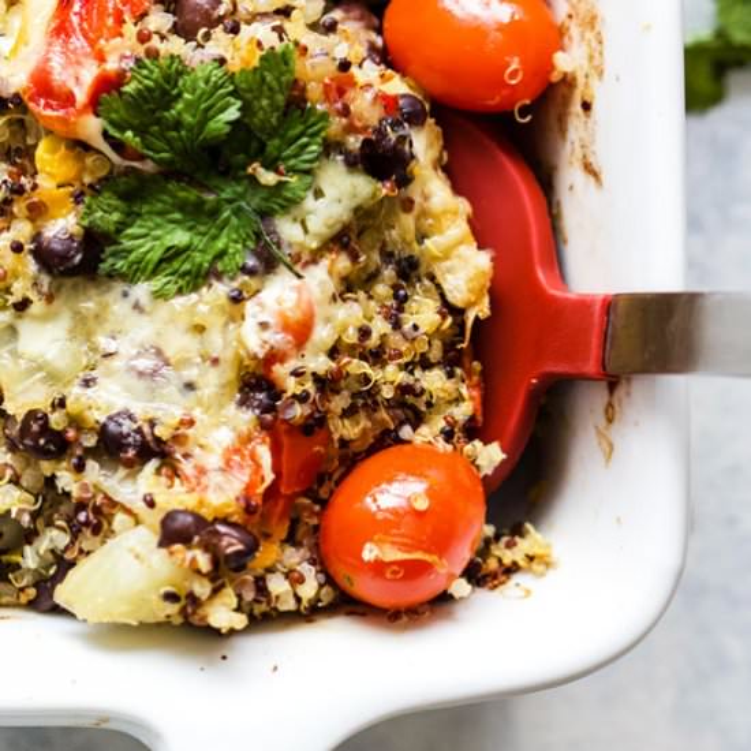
(1) Give me the depth of the corn kernel at x=59, y=160. Answer in centimeters.
Solution: 31.2
(2) What's the distance from my viewpoint to the cherry tomato at x=403, y=526? Answer in centimeters.
Solution: 30.8
(3) How far is the parsley sprig at x=201, y=168 from me, looking through this camera? Answer in centimeters.
Solution: 31.1
